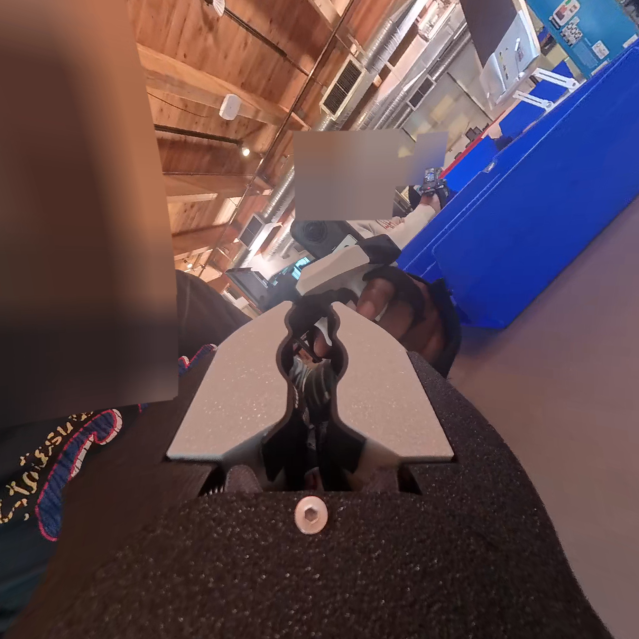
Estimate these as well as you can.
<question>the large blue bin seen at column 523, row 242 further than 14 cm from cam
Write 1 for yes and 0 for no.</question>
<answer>1</answer>
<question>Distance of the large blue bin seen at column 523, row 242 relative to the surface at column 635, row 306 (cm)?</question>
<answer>about 9.7 cm</answer>
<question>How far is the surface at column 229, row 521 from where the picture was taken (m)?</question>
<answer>about 0.048 m</answer>
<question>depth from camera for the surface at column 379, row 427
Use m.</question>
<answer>about 0.070 m</answer>
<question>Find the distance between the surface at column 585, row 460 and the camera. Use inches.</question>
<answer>about 5.1 in</answer>
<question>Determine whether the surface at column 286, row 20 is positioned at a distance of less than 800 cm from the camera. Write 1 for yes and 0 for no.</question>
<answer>1</answer>
